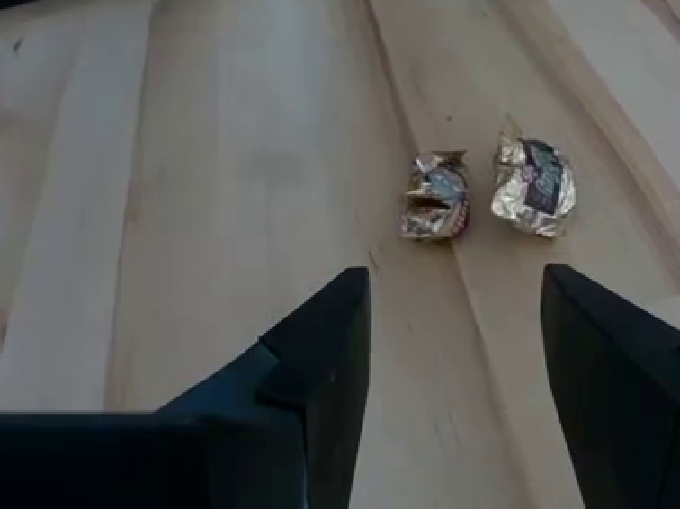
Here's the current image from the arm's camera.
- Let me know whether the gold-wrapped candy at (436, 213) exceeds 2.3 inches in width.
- no
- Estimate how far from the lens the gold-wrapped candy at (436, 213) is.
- around 0.225 metres
